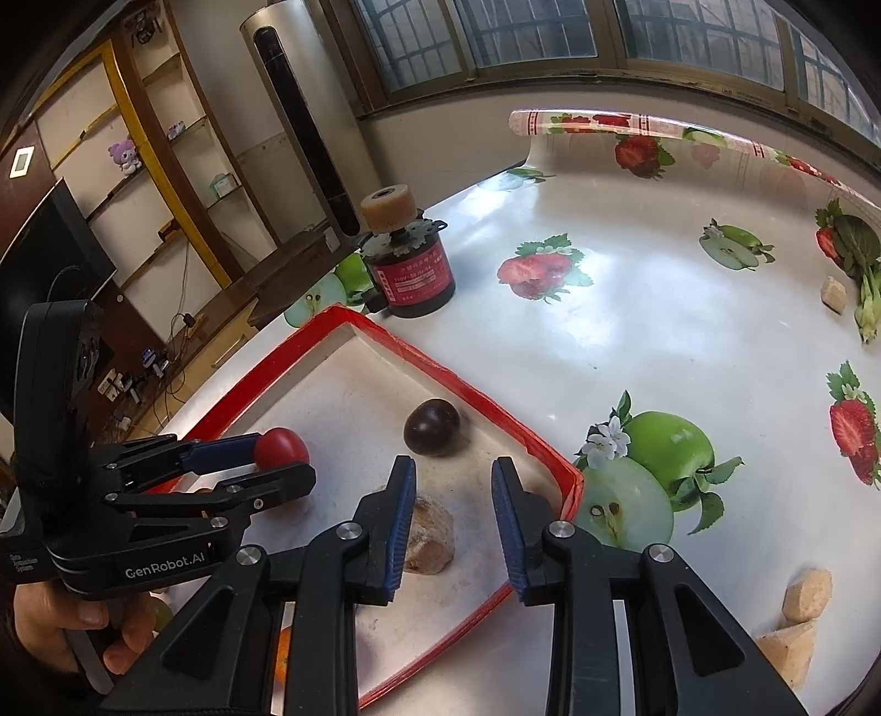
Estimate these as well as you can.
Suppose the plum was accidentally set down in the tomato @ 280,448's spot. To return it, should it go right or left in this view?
Right
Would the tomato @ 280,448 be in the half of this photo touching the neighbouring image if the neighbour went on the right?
No
